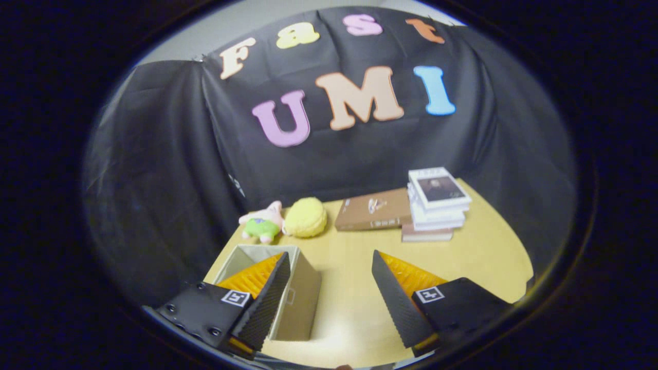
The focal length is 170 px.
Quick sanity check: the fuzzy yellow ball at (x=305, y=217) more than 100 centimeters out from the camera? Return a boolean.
False

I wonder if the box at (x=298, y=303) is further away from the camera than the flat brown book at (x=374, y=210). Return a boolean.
False

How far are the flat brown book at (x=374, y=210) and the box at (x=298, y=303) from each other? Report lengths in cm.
About 43.1 centimeters.

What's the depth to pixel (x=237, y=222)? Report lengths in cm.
99.2 centimeters, roughly.

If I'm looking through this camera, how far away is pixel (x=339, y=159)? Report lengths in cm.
Around 90.0 centimeters.

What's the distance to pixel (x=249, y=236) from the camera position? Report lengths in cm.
That's 59.5 centimeters.

